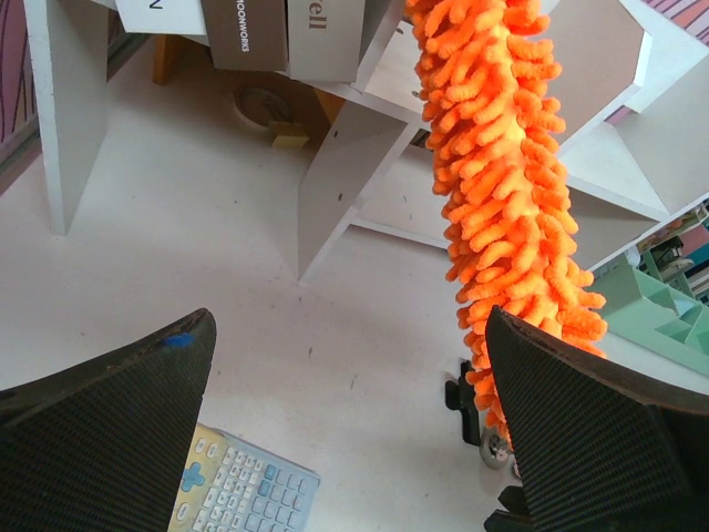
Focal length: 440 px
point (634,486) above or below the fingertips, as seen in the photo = below
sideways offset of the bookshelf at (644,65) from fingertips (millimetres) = right: 216
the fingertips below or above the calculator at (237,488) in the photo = above
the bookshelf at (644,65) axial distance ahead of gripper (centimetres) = 23.4
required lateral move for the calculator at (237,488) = left
